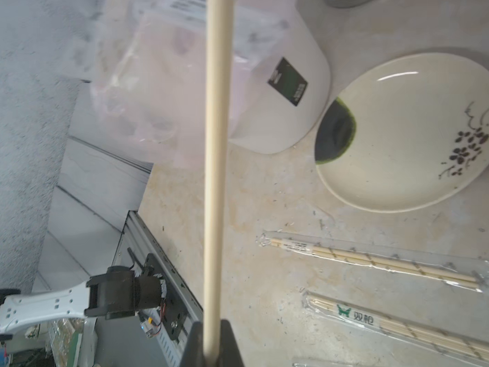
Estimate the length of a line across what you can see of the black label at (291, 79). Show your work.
True size ≈ 2.8 cm
Opposite edges: (280, 93), (297, 72)
Size in pixels = √((297 − 280)² + (93 − 72)²) = 27 px
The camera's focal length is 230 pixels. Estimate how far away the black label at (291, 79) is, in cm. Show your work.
Distance from the camera = focal length × true size / size in pixels = 230 × 2.8 / 27 = 23.9 cm
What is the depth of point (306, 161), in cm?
31.1
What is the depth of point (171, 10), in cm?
13.1
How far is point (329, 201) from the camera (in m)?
0.280
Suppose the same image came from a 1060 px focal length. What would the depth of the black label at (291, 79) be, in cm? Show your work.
Distance from the camera = focal length × true size / size in pixels = 1060 × 2.8 / 27 = 109.9 cm
